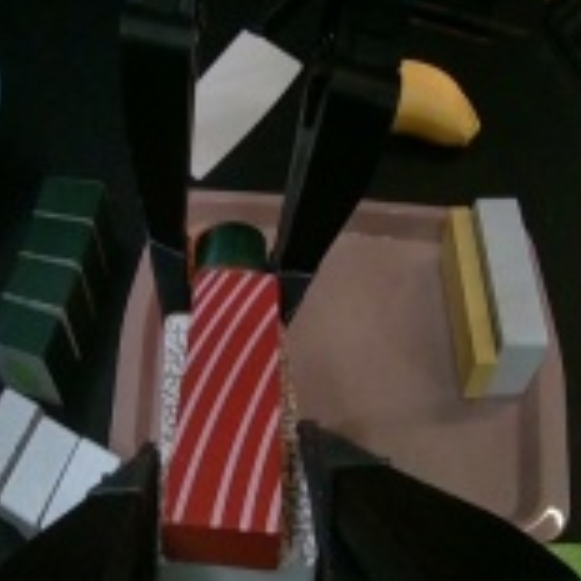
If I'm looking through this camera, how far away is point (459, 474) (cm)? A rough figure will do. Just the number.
29
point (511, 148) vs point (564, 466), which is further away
point (511, 148)
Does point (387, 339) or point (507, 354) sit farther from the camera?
point (387, 339)
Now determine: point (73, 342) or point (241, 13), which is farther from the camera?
point (241, 13)
